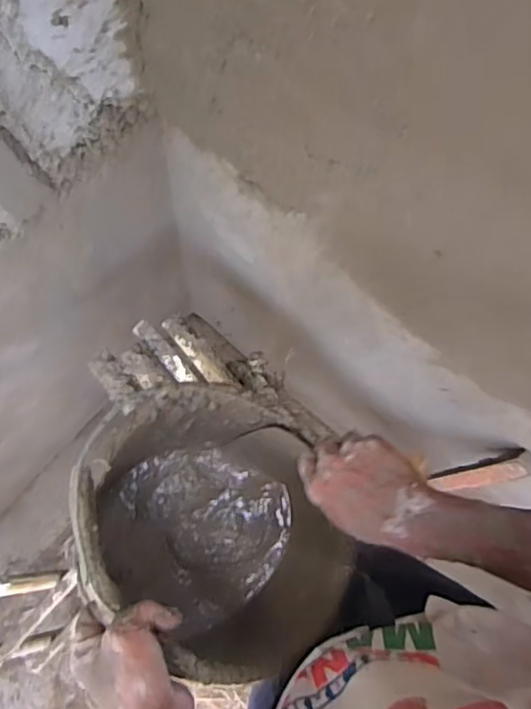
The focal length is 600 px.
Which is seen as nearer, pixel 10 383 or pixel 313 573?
pixel 313 573

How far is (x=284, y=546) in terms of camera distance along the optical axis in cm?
73.4

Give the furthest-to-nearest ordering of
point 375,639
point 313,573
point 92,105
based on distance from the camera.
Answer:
1. point 92,105
2. point 313,573
3. point 375,639

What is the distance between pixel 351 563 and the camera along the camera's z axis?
0.667 metres

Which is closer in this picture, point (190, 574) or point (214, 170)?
point (190, 574)

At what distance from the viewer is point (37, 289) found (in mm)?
1389

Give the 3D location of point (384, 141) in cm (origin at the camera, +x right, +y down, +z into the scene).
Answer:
(14.9, -26.8, 76.1)

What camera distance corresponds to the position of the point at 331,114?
2.575 ft

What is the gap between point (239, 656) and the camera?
1.977 feet

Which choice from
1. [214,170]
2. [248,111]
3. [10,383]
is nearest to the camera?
[248,111]

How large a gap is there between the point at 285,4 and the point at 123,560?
659mm

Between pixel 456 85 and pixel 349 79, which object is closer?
pixel 456 85

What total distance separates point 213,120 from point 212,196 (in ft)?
1.206

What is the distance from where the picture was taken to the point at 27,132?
3.097 feet

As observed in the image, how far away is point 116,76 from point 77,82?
0.325 feet

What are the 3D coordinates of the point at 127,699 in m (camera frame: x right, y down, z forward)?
(-0.103, 0.257, 0.447)

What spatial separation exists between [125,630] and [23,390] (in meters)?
1.508

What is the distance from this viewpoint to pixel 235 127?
3.350 feet

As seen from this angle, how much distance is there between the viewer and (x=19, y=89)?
853 mm

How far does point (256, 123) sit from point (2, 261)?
57.8 centimetres

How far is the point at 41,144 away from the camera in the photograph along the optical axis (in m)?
0.995

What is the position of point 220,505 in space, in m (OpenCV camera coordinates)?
(-0.056, 0.187, 0.747)

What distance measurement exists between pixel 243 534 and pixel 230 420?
0.149 meters
